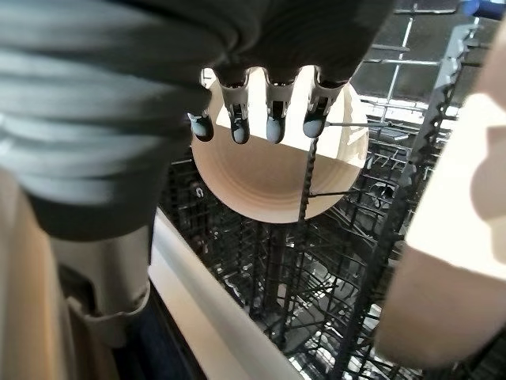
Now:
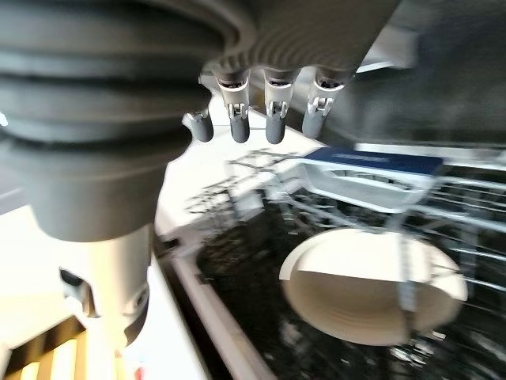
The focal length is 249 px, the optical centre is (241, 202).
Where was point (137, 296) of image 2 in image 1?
on the gripper
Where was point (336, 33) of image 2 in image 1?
on the gripper
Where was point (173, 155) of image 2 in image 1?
on the gripper
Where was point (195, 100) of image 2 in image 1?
on the gripper
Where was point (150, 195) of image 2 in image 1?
on the gripper
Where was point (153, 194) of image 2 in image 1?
on the gripper
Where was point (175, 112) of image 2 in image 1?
on the gripper
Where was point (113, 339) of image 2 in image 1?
on the gripper
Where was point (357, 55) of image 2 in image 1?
on the gripper
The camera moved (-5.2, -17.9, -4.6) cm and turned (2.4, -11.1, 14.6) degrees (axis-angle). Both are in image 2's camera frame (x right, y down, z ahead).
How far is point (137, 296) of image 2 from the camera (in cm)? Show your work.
Match in image 1: it moves with the camera, so can't triangulate
Depth by eye ≈ 7.9 cm
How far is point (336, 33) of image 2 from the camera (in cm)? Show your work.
Match in image 1: it moves with the camera, so can't triangulate
Depth by eye ≈ 7.0 cm
